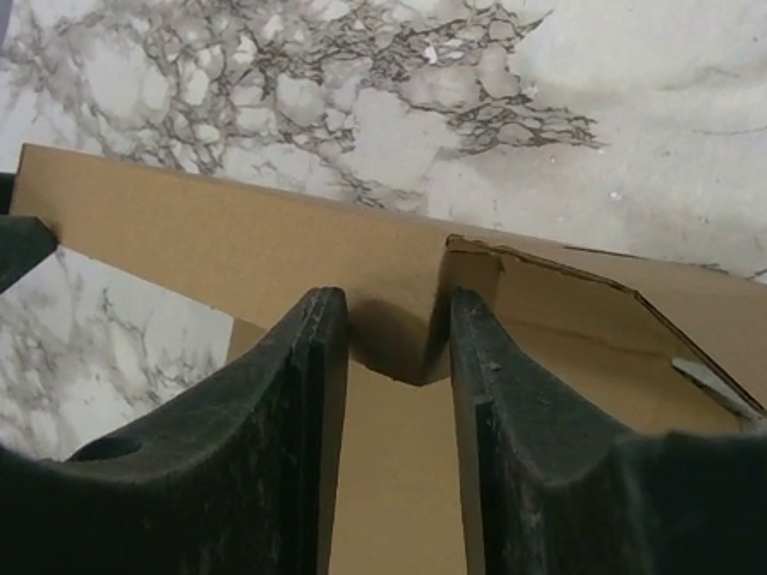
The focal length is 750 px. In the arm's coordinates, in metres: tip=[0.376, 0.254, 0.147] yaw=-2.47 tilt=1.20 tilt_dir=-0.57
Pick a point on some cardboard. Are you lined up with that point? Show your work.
Cardboard: at (613, 316)
Spot straight below the gripper: (397, 304)
Error right in the picture ≈ -0.013 m (as if seen from straight overhead; perspective puts the point's pixel right of the landing spot)
Error up in the picture ≈ 0.004 m
Picture right, in the arm's axes = (cos(yaw), sin(yaw)) = (cos(-2.47), sin(-2.47)) = (-0.783, -0.622)
Picture up, in the arm's axes = (-sin(yaw), cos(yaw)) = (0.622, -0.783)
Move = error right * picture right + error up * picture up = -0.013 * (-0.783, -0.622) + 0.004 * (0.622, -0.783) = (0.013, 0.005) m
New position = tip + move = (0.376, 0.254) + (0.013, 0.005) = (0.389, 0.259) m
Distance to move = sqrt(0.013^2 + 0.005^2) = 0.014 m
Lined up (within 0.02 m)? 0.014 < 0.02, so yes
